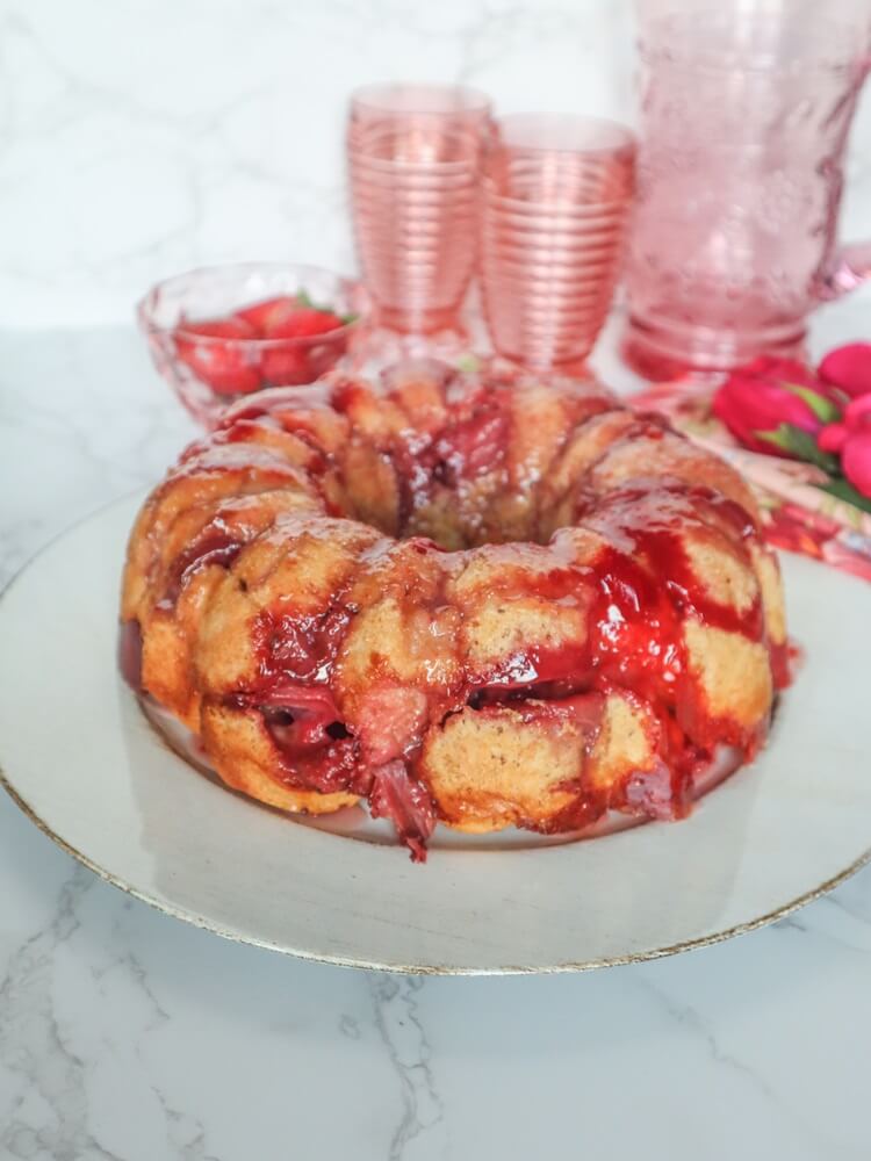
Can you measure the bundt-shaped bread ring at (x=455, y=604) to the ribbed pink cup at (x=552, y=232)?
A. 0.375 m
B. 0.679 m
A.

From the spot at pixel (x=132, y=224), how far is the glass bowl at (x=249, y=330)?
A. 0.079 m
B. 0.160 m
B.

Camera-to-glass bowl range?
A. 0.220 m
B. 0.103 m
C. 1.004 m
D. 0.470 m
C.

Identify the one closer to the camera: the ribbed pink cup at (x=552, y=232) or the bundt-shaped bread ring.
A. the bundt-shaped bread ring
B. the ribbed pink cup
A.

Depth of the spot at pixel (x=425, y=953) from the viewer?
A. 0.648 m
B. 0.451 m
C. 0.314 m
D. 0.218 m
A.

The spot at pixel (x=384, y=655) closer than 1.2 m to the lens?
A. No
B. Yes
B.

How far from the camera would you say the spot at pixel (x=4, y=361) is?
A. 9.741 m
B. 2.276 m
C. 4.709 m
D. 1.100 m
D.

